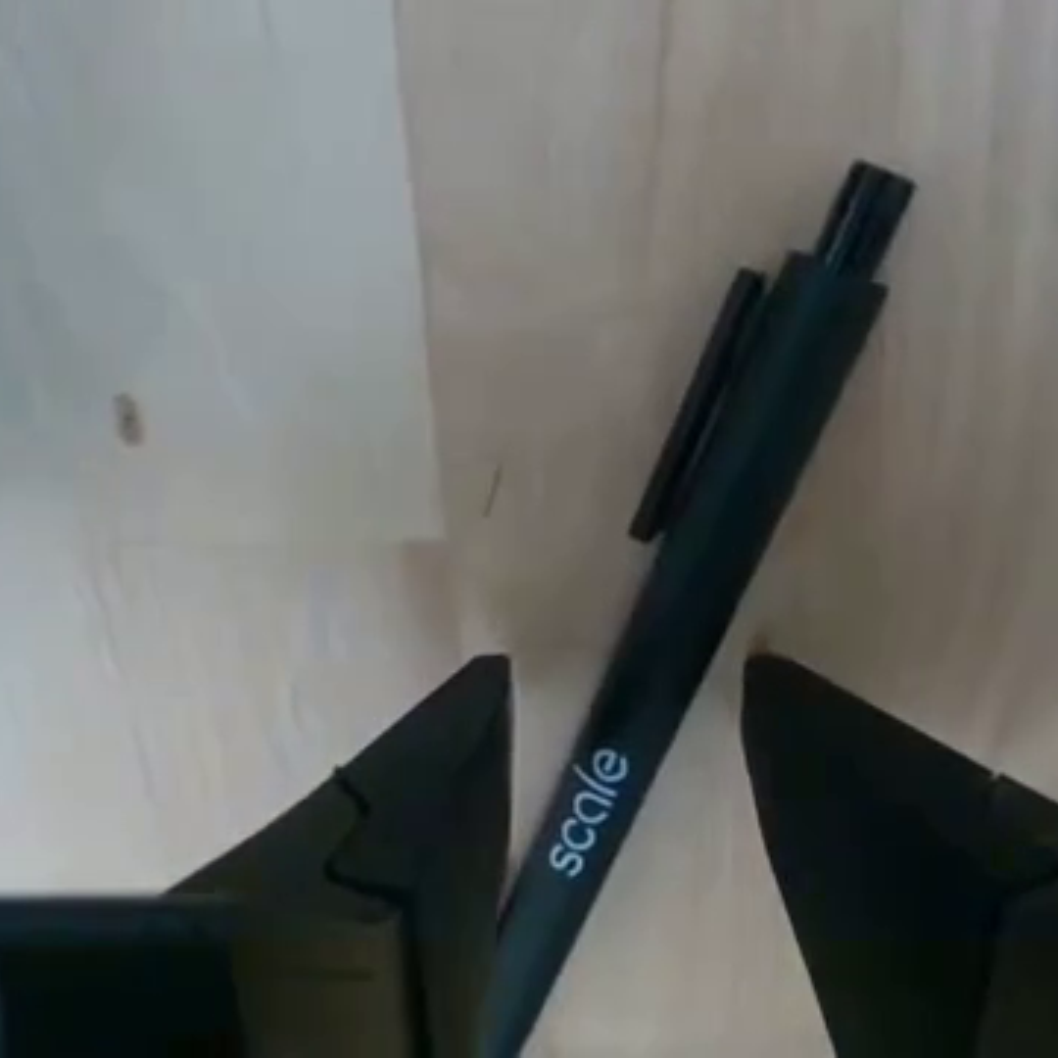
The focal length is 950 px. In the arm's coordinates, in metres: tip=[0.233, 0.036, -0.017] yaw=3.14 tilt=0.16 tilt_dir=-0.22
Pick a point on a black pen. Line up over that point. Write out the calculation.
Black pen: pixel (706, 559)
Spot straight below the gripper: (639, 703)
Error right in the picture ≈ 0.007 m
Error up in the picture ≈ 0.019 m
Picture right, in the arm's axes = (cos(yaw), sin(yaw)) = (cos(3.14), sin(3.14)) = (-1.000, 0.002)
Picture up, in the arm's axes = (-sin(yaw), cos(yaw)) = (-0.002, -1.000)
Move = error right × picture right + error up × picture up = 0.007 × (-1.000, 0.002) + 0.019 × (-0.002, -1.000) = (-0.007, -0.019) m
Goal = tip + move = (0.233, 0.036) + (-0.007, -0.019) = (0.226, 0.017) m
Distance to move = √((-0.007)² + (-0.019)²) = 0.02025 m
Lined up before moving (within 0.02 m)? 0.02025 ≥ 0.02, so no
